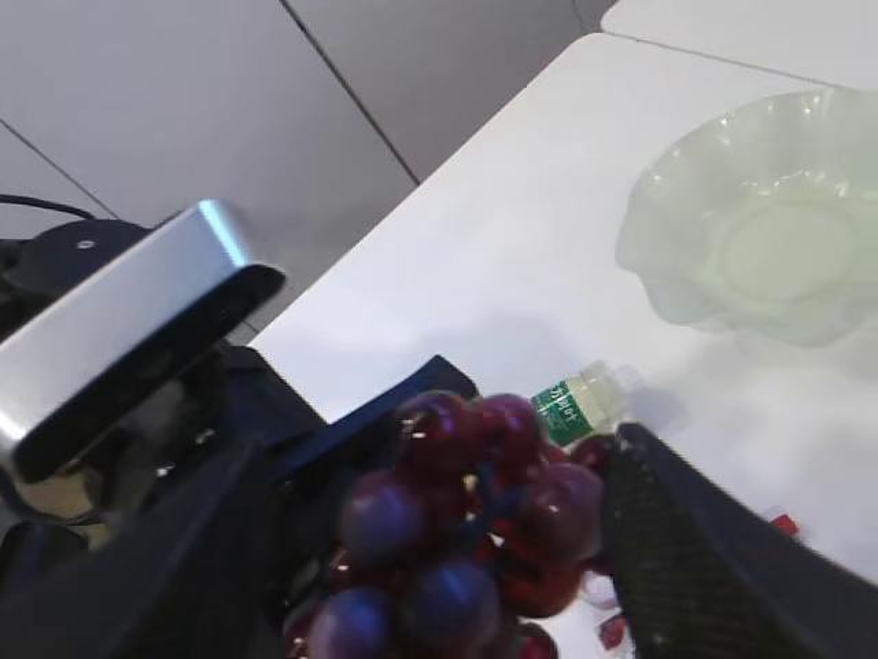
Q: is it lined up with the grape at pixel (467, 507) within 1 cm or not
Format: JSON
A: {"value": false}
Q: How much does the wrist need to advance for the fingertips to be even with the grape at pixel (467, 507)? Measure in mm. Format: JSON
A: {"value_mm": 13}
